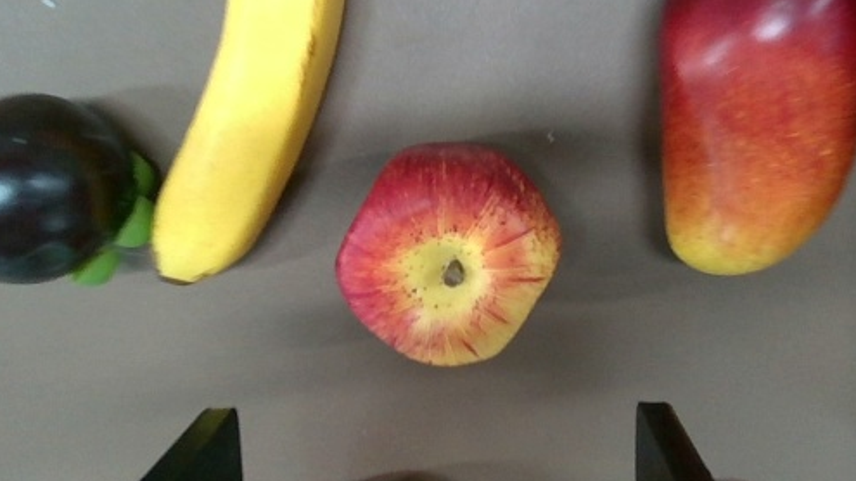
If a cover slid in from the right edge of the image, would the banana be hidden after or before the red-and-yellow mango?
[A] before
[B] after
[B]
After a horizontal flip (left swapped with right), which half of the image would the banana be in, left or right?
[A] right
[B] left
[A]
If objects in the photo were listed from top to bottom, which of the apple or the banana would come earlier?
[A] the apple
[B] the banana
[B]
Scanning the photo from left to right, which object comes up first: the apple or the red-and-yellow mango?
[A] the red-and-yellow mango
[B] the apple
[B]
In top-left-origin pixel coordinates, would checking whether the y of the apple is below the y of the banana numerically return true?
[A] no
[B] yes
[A]
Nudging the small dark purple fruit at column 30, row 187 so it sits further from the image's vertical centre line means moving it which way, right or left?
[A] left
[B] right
[A]
